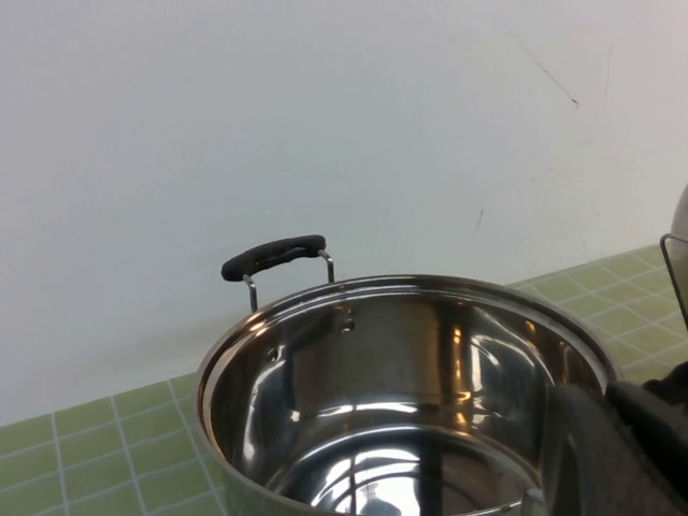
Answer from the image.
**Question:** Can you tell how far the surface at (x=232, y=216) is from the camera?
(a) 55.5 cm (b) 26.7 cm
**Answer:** (a) 55.5 cm

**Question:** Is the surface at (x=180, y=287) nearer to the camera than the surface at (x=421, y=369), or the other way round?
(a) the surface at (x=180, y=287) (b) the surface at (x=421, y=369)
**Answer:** (b) the surface at (x=421, y=369)

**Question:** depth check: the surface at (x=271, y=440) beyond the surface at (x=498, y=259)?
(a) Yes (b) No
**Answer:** (b) No

